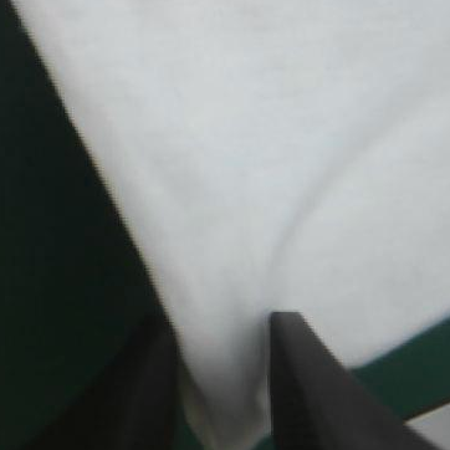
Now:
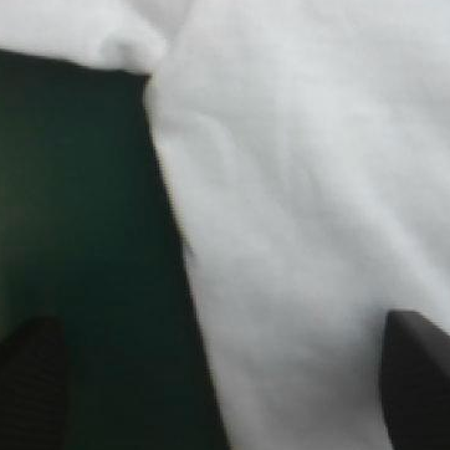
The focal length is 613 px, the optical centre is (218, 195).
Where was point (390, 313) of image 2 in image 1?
on the gripper
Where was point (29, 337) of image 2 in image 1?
on the gripper
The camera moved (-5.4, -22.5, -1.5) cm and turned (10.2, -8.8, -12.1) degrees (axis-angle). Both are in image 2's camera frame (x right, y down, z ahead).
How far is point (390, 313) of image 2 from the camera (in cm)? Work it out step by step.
In image 1: it moves with the camera, so can't triangulate
Depth ≈ 11.4 cm
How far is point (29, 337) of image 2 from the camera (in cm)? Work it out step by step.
In image 1: it moves with the camera, so can't triangulate
Depth ≈ 10.5 cm
